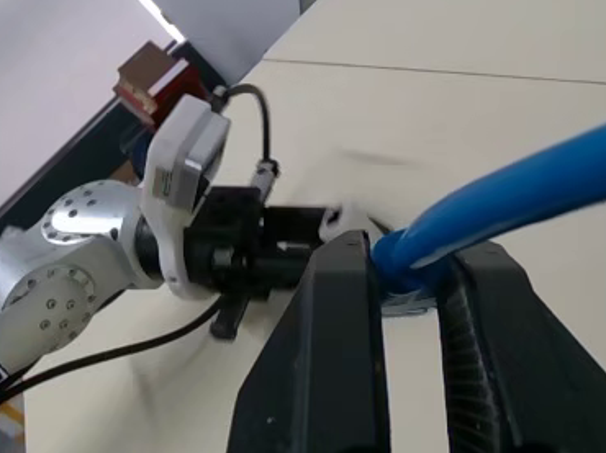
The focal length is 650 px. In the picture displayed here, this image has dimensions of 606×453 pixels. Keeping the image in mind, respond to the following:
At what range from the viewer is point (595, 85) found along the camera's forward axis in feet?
1.176

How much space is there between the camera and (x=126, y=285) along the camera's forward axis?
395 millimetres

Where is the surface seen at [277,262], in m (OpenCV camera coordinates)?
(-0.014, 0.020, 0.366)

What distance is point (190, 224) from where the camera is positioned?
35.6 cm

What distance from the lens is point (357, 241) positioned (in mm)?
90

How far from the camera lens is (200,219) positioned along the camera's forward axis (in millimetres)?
358

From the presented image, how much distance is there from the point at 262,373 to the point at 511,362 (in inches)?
1.00

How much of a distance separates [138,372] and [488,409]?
1.494 feet

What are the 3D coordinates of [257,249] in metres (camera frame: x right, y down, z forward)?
(-0.025, 0.013, 0.370)

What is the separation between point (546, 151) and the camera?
6.2cm

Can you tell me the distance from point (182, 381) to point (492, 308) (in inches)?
15.65

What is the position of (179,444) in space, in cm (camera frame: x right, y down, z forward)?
(-7.5, 13.3, 40.7)

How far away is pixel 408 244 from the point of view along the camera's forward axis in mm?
79

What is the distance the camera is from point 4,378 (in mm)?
369

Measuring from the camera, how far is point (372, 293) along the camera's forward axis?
0.252 ft

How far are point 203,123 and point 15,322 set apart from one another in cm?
14.7
